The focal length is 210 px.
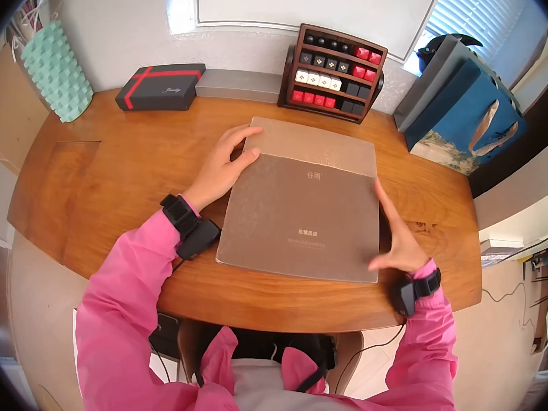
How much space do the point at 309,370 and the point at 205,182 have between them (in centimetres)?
43.1

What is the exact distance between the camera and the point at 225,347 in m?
0.364

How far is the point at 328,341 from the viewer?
47.5cm

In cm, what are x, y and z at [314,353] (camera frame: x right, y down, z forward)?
(9.4, 35.7, 40.9)

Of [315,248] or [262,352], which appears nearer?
[315,248]

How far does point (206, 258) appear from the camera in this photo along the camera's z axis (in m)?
0.303

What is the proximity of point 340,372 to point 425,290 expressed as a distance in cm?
39.9

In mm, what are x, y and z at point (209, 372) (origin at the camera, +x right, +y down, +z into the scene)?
(-138, 350, 324)

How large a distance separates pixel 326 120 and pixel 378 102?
16.6 centimetres

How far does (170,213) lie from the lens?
0.258 metres

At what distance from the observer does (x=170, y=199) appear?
0.263 m

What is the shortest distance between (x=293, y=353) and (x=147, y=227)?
373 mm

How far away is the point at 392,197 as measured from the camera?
374 millimetres

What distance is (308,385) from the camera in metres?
0.322

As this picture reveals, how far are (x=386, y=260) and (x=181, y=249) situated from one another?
0.938 feet

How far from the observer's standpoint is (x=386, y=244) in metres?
0.288

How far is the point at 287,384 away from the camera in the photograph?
31.3cm

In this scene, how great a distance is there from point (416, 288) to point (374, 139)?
1.063ft

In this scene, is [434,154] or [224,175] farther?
[434,154]

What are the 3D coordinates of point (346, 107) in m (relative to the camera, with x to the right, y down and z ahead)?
(0.139, -0.187, 0.358)
